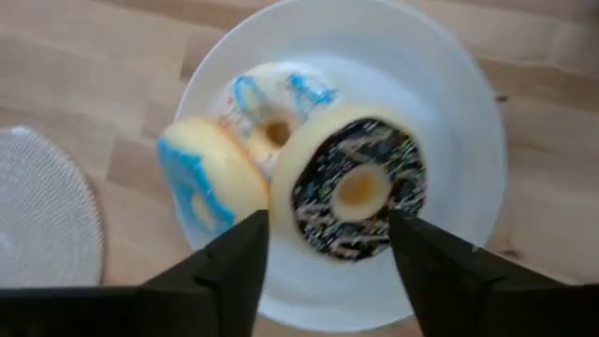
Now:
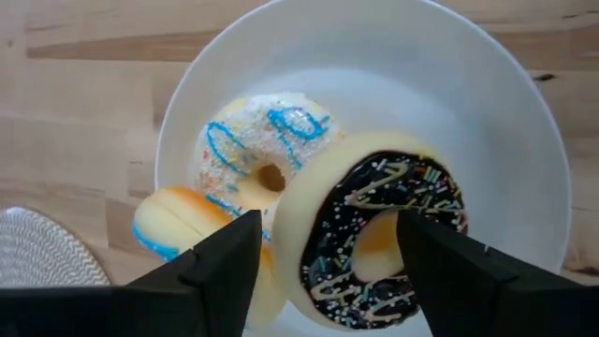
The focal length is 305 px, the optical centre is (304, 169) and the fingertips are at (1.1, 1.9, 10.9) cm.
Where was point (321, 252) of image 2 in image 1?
[313, 178]
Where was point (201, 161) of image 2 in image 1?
[225, 105]
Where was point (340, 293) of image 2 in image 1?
[317, 218]
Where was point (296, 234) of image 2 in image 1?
[297, 162]
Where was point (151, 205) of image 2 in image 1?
[181, 125]
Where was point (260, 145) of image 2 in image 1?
[278, 101]
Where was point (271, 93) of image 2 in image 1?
[294, 62]
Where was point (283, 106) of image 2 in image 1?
[303, 73]
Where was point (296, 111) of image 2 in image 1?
[313, 79]
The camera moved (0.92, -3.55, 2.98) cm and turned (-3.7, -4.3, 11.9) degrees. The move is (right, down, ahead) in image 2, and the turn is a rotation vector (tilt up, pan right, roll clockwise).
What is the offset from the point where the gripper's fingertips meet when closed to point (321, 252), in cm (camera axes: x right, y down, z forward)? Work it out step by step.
In image 1: (313, 178)
Lens distortion: small
With the camera's turn undone = (313, 178) rotated by (3.7, 4.3, -11.9) degrees = (335, 154)
Parallax in y = 154 - 252 = -98 px
Pixels from centre = 154 - 169 = -15 px
Depth = (focal length * move down - pixels from centre * move ahead) / parallax = (305 * (-3.55) - (-15) * 2.98) / (-98) = (-1082.75 - (-44.7)) / (-98) = -1038.05 / (-98) = 10.6 cm
Right of the camera = (x - centre x) * depth / focal length = (321 - 304) * 10.6 / 305 = 0.6 cm
Down from the camera = (y - centre y) * depth / focal length = (252 - 169) * 10.6 / 305 = 2.9 cm
From the fingertips = (right, down, depth) - fingertips = (0.6, 2.9, 10.6) - (1.1, 1.9, 10.9) = (-0.5, 1.0, -0.3) cm
Between the fingers? yes
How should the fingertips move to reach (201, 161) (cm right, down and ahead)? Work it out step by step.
In image 1: (225, 105)
Lens distortion: small
With the camera's turn undone = (225, 105) rotated by (3.7, 4.3, -11.9) degrees = (235, 101)
Parallax in y = 101 - 161 = -60 px
Pixels from centre = 101 - 169 = -68 px
Depth = (focal length * move down - pixels from centre * move ahead) / parallax = (305 * (-3.55) - (-68) * 2.98) / (-60) = (-1082.75 - (-202.64)) / (-60) = -880.11 / (-60) = 14.7 cm
Right of the camera = (x - centre x) * depth / focal length = (201 - 304) * 14.7 / 305 = -5.0 cm
Down from the camera = (y - centre y) * depth / focal length = (161 - 169) * 14.7 / 305 = -0.4 cm
From the fingertips = (right, down, depth) - fingertips = (-5.0, -0.4, 14.7) - (1.1, 1.9, 10.9) = (-6.1, -2.3, 3.8) cm
Between the fingers? no
